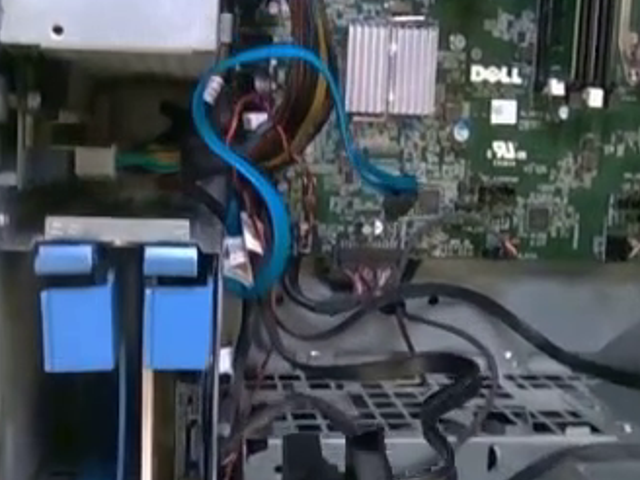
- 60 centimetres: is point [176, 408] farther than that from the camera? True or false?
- False
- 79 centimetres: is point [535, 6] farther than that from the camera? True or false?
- False
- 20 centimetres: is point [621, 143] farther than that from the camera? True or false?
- True
